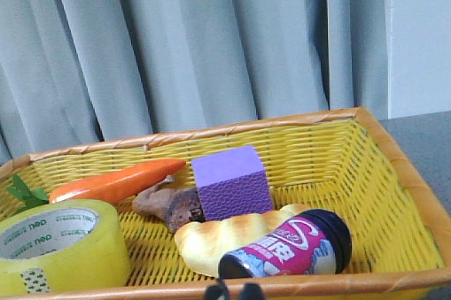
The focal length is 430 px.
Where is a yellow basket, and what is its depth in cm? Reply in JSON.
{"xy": [438, 232], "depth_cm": 22.3}
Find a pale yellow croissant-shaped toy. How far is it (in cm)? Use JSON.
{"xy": [225, 238], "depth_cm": 31.4}
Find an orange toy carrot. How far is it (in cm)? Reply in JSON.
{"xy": [114, 180], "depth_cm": 44.8}
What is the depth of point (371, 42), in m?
0.611
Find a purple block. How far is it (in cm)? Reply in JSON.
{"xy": [229, 180], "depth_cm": 35.6}
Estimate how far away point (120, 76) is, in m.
0.625
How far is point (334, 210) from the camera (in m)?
0.396
